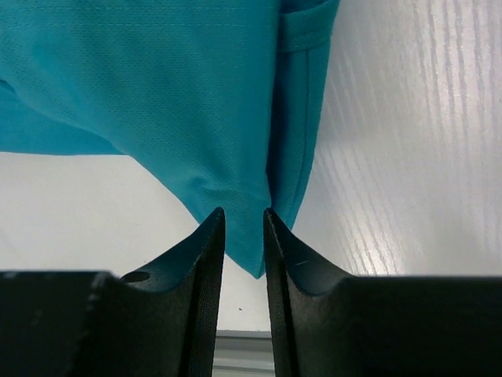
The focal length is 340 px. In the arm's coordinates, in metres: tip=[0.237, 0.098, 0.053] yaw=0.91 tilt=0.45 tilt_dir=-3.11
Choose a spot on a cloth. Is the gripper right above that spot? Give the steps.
Cloth: at (187, 72)
Going straight down, the gripper lands at: (256, 182)
Error right in the picture ≈ -0.033 m
Error up in the picture ≈ 0.053 m
Picture right, in the arm's axes = (cos(yaw), sin(yaw)) = (cos(0.91), sin(0.91)) = (0.614, 0.790)
Picture up, in the arm's axes = (-sin(yaw), cos(yaw)) = (-0.790, 0.614)
Move = error right × picture right + error up × picture up = -0.033 × (0.614, 0.790) + 0.053 × (-0.790, 0.614) = (-0.062, 0.006) m
New position = tip + move = (0.237, 0.098) + (-0.062, 0.006) = (0.175, 0.104) m
Distance to move = √((-0.062)² + 0.006²) = 0.062 m
Lined up (within 0.02 m)? 0.062 ≥ 0.02, so no
